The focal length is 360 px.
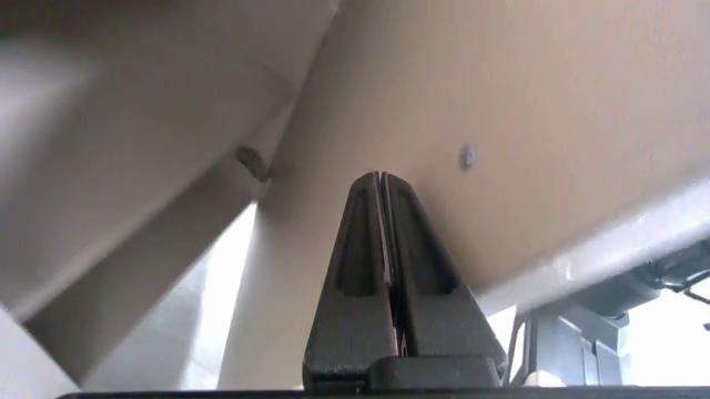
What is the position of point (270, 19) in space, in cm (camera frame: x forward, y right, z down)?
(41.4, -9.6, -21.1)

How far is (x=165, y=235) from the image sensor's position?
0.57 metres

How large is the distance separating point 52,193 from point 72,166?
29 mm

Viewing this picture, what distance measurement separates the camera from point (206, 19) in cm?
44.9

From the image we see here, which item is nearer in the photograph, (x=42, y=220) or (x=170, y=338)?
(x=42, y=220)

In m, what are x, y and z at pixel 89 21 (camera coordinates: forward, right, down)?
(0.391, -0.288, -0.198)

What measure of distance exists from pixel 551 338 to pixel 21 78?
0.59m

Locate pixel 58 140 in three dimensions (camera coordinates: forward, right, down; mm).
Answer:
(316, -260, -55)

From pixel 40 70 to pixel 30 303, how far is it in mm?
226

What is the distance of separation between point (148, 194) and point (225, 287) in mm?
415

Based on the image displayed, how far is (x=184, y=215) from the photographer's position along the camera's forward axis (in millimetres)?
602

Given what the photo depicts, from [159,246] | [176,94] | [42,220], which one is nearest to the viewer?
[42,220]

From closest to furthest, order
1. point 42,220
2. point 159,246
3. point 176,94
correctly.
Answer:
point 42,220
point 176,94
point 159,246

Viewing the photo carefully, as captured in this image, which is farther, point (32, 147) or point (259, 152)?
point (259, 152)

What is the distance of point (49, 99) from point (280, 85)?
0.24 m

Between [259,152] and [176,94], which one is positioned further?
[259,152]

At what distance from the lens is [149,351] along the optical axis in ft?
1.94

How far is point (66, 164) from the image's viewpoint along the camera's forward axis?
308 millimetres

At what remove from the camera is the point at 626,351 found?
43.2 centimetres

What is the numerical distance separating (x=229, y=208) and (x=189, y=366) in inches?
10.87

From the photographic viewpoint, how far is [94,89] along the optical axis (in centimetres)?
35.5

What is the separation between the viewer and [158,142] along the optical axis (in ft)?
1.18

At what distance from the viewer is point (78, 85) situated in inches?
13.77
